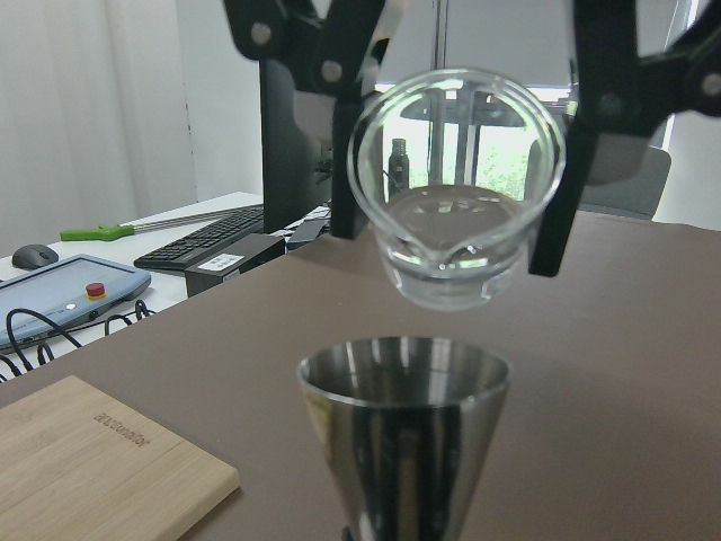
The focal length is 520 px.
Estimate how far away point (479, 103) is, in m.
0.124
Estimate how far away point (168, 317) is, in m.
0.686
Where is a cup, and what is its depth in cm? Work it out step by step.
Pixel: (456, 152)
Edge pixels: (397, 286), (494, 73)
Size in the image = √((494 - 397)² + (286 - 73)²) = 234 px
Actual size ≈ 5.8 cm
Depth = focal length × actual size / size in the image = 520 × 5.8 / 234 = 12.9 cm
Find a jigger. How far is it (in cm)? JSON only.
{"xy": [403, 408], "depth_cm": 14.0}
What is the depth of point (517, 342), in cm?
63.4
